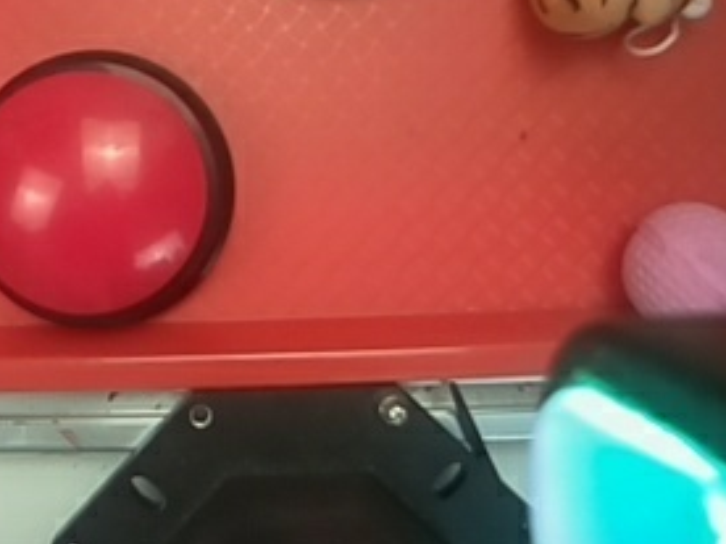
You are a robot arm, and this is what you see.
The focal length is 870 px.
Q1. Along the viewing direction, how far away is the red-topped button at (90, 187) in centimeters? No need to be exact.
A1. 24cm

Q2. Measure the straight-line distance from the red-topped button at (90, 187) to the surface at (561, 74). Answer in centimeters. No need to be exact.
A2. 16cm

Q3. Estimate the distance from the camera to the surface at (311, 434). Answer in centimeters. No need to be exact.
A3. 28cm

